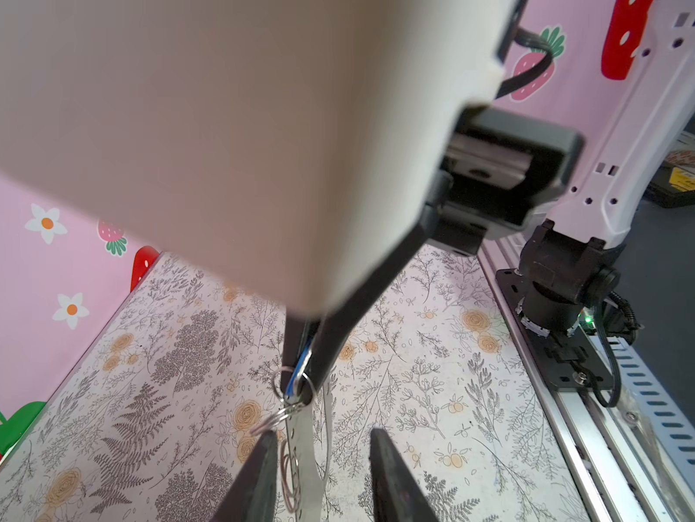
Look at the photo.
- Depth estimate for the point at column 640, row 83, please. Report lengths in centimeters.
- roughly 28.0 cm
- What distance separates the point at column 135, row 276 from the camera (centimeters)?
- roughly 65.0 cm
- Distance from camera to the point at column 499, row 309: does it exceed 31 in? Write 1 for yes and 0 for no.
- 0
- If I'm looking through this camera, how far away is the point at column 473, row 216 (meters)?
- roughly 0.100 m
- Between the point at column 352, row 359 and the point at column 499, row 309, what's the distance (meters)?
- roughly 0.242 m
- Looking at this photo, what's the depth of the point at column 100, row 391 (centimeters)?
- roughly 42.9 cm
